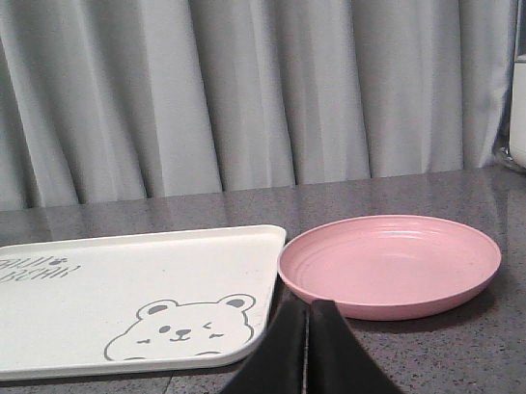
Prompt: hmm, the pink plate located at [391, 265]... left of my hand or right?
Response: Right

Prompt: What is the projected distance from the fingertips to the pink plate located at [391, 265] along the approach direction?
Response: 30.7 cm

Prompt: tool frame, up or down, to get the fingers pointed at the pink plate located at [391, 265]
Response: Down

